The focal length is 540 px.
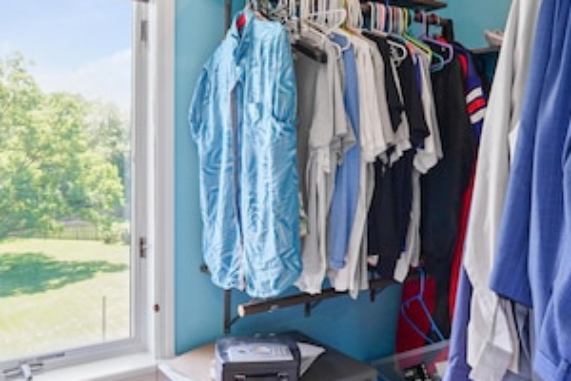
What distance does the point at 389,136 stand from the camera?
1.61 meters

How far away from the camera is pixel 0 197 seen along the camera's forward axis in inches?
67.5

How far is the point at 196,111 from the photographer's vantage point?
1.86 m

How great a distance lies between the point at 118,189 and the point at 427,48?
1194 millimetres

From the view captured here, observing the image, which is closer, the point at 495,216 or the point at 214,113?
the point at 495,216

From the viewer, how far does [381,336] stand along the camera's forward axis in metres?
2.49

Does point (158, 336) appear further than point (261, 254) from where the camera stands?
Yes

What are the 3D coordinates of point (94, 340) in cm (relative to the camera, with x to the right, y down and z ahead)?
(-67, 51, 191)

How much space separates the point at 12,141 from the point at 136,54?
0.50 m

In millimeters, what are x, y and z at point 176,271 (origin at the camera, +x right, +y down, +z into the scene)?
(-391, 280, 1936)

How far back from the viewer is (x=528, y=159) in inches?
28.5

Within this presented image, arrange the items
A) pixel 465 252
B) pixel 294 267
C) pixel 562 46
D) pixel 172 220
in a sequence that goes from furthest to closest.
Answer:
pixel 172 220 → pixel 294 267 → pixel 465 252 → pixel 562 46

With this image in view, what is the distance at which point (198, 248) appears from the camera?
6.49 ft

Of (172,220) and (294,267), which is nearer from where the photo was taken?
(294,267)

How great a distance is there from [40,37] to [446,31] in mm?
1479

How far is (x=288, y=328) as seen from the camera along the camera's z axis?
86.4 inches

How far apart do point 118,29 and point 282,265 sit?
1020mm

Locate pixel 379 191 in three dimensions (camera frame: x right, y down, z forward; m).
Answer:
(0.30, 0.00, 1.71)

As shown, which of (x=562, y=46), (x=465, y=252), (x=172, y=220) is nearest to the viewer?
(x=562, y=46)

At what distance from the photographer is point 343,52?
1.63 m

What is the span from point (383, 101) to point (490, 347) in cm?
94

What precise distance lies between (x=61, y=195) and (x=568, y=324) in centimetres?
161

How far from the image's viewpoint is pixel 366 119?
1599 mm
